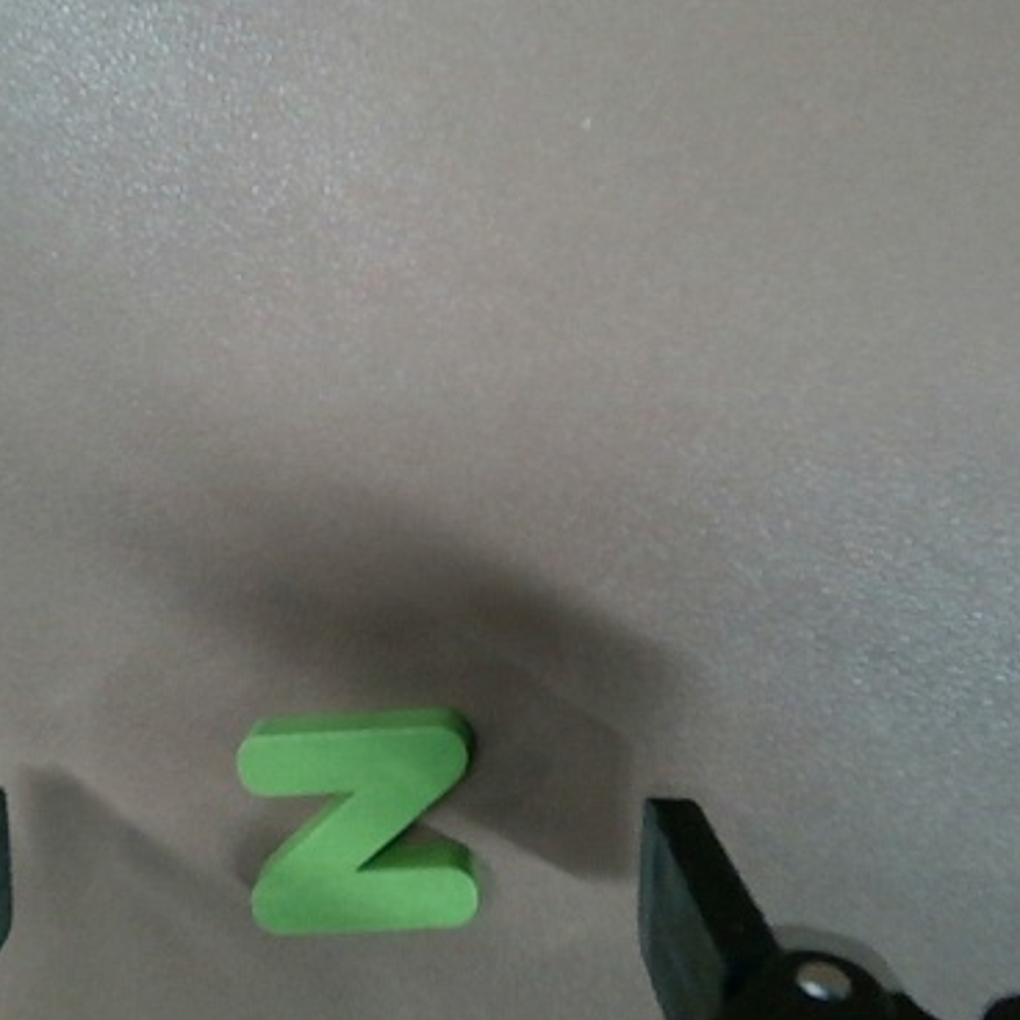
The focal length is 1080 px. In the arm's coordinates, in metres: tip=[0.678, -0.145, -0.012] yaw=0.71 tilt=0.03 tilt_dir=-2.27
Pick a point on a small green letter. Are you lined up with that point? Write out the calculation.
Small green letter: at (345, 874)
Going straight down, the gripper lands at: (326, 847)
Gap right in the picture ≈ 0.004 m
Gap up in the picture ≈ 0.003 m
Picture right, in the arm's axes = (cos(yaw), sin(yaw)) = (cos(0.71), sin(0.71)) = (0.758, 0.652)
Picture up, in the arm's axes = (-sin(yaw), cos(yaw)) = (-0.652, 0.758)
Move = gap right × picture right + gap up × picture up = 0.004 × (0.758, 0.652) + 0.003 × (-0.652, 0.758) = (0.001, 0.005) m
Goal = tip + move = (0.678, -0.145) + (0.001, 0.005) = (0.679, -0.140) m
Length of the move = √(0.001² + 0.005²) = 0.005 m
Lined up (within 0.02 m)? 0.005 < 0.02, so yes
